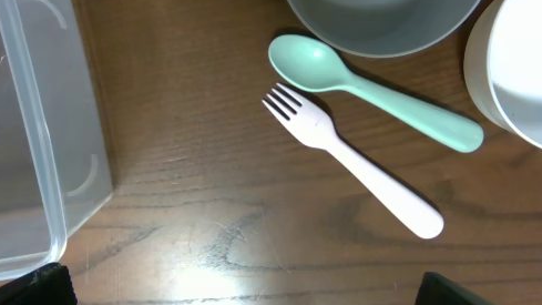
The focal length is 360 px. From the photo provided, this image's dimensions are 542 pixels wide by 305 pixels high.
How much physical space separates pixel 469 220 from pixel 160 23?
0.861ft

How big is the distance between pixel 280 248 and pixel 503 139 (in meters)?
0.176

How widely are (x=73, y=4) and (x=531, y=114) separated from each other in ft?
1.063

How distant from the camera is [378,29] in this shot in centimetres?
24.8

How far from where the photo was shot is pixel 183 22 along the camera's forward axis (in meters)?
0.246

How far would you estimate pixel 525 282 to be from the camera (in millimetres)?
282

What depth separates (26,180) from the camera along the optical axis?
0.829 feet

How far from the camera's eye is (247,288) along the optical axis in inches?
10.77

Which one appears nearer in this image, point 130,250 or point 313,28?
point 313,28

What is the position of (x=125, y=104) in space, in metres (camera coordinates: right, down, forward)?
(-0.104, -0.034, 0.251)

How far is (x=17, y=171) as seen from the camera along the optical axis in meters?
0.251

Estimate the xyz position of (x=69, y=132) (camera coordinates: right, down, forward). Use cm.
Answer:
(-14.2, -1.4, 24.2)

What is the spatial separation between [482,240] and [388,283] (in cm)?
7.5

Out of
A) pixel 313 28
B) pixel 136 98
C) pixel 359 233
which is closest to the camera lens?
pixel 313 28

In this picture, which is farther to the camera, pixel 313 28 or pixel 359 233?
pixel 359 233

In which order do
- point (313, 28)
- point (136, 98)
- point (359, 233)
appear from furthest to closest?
1. point (359, 233)
2. point (136, 98)
3. point (313, 28)

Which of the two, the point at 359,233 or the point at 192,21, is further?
the point at 359,233

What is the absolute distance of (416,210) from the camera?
26.6cm

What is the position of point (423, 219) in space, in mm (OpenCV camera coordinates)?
(109, 48, 267)

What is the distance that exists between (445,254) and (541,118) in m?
0.114

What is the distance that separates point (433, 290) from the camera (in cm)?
9.0

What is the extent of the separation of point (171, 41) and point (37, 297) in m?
0.205

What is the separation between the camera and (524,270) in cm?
28.1
